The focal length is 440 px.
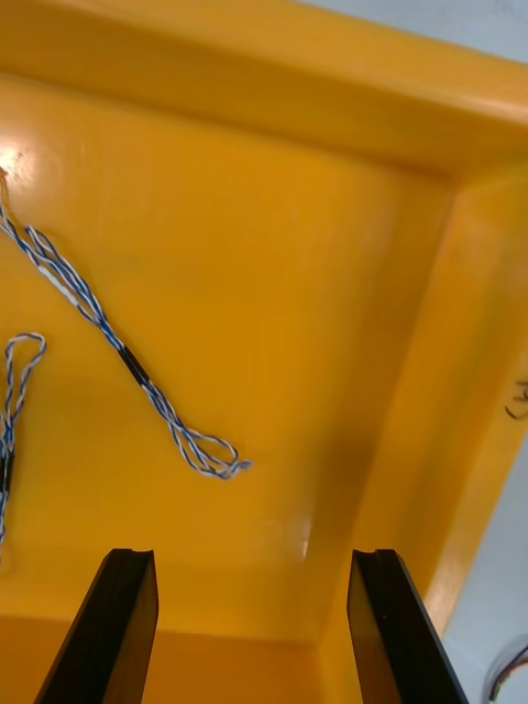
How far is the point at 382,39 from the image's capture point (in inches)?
4.63

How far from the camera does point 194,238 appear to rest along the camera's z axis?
0.621 feet

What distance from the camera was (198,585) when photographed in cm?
24.0

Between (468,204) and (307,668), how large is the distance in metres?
0.26

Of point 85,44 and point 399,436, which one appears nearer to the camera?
point 85,44

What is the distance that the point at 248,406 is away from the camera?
21.2 cm

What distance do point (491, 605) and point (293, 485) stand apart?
15.4 centimetres

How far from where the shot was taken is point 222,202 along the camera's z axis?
0.612ft

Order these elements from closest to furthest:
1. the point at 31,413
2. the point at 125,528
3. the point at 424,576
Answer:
the point at 424,576, the point at 31,413, the point at 125,528

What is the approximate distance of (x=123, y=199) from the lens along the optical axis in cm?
18.3

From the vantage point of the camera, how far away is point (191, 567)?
236 millimetres

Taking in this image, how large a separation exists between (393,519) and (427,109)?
0.17 meters

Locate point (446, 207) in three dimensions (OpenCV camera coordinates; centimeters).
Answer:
(8.6, -6.5, 19.3)

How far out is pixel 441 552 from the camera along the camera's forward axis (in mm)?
163

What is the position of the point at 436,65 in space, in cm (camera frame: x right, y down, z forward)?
(5.1, -8.0, 12.0)

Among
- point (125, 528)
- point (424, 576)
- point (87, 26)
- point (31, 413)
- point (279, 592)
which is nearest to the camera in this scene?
point (87, 26)

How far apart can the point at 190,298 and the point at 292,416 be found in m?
0.08

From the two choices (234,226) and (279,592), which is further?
(279,592)

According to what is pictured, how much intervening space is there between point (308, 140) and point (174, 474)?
0.17 m

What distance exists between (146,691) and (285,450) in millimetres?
141

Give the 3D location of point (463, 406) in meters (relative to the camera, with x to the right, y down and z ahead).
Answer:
(0.079, 0.021, 0.163)

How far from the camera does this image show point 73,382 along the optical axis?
0.661 ft

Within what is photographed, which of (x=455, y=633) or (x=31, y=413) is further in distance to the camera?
(x=455, y=633)
